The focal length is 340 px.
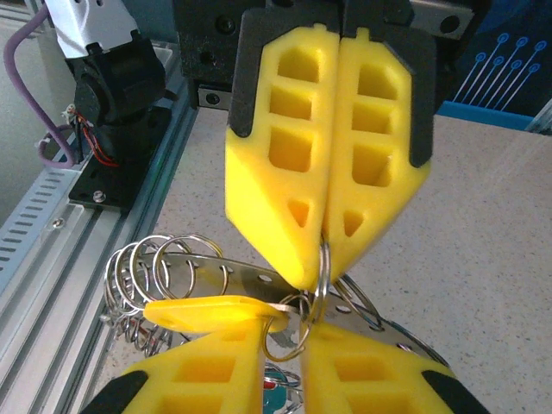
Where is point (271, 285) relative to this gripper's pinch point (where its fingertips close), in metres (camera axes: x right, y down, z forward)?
(-0.003, -0.011, 0.012)

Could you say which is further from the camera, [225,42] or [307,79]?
[225,42]

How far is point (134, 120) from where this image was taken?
0.388 m

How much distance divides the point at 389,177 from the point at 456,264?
40.3cm

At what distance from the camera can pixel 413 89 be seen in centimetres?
8.7

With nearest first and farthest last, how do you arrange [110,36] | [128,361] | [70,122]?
1. [128,361]
2. [110,36]
3. [70,122]

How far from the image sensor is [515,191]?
53.9 centimetres

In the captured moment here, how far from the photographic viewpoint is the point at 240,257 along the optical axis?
38.0cm

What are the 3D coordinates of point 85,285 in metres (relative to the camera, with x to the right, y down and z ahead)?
(-0.189, 0.074, 0.331)

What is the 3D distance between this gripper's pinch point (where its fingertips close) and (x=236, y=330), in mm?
17

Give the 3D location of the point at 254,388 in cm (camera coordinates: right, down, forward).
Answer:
(-0.4, 3.5, 6.6)

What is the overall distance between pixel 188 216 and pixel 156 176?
0.259 feet

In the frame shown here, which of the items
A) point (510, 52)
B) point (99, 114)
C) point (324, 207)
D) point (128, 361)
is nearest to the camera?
point (324, 207)

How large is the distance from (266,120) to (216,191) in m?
0.362

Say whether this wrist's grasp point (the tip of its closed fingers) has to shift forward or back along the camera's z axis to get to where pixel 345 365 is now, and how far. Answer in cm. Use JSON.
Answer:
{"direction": "back", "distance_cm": 2.3}

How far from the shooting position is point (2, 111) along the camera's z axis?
464mm

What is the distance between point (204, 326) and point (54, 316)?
0.943 feet

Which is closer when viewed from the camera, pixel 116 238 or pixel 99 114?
pixel 99 114

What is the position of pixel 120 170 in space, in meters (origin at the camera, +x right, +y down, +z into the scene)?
(-0.195, -0.050, 0.418)

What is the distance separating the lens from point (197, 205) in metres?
0.416

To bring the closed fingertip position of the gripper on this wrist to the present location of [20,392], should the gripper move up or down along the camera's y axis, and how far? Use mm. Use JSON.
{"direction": "down", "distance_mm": 112}

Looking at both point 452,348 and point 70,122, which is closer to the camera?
point 452,348

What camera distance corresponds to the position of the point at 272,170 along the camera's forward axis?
0.256 ft

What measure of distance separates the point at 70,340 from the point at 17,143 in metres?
0.287

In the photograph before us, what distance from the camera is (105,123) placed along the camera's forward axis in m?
0.367

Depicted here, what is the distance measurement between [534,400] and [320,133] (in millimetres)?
407

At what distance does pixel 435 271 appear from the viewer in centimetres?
41.2
